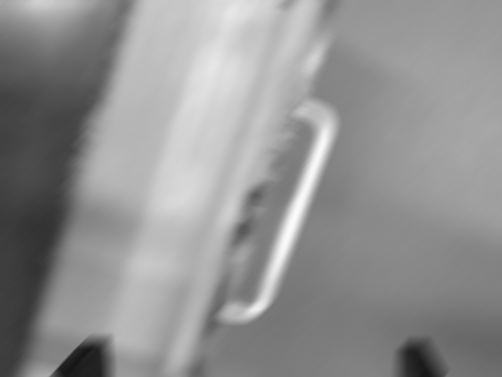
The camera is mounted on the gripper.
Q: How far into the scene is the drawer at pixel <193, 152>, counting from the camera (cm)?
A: 37.8
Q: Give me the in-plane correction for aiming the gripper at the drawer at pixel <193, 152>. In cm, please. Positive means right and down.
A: [-6.0, -6.5]
